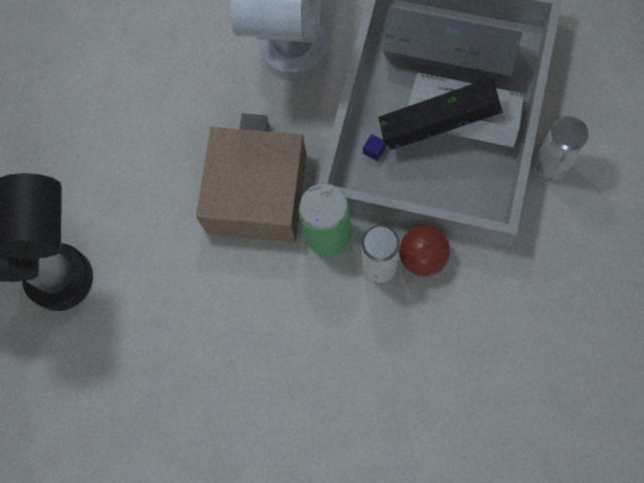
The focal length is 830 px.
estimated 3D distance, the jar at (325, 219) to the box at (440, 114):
0.25 m
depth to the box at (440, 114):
1.23 m
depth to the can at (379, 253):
1.14 m
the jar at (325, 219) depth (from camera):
1.15 m
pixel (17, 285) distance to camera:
1.30 m
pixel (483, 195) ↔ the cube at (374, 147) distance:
0.19 m
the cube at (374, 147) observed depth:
1.30 m
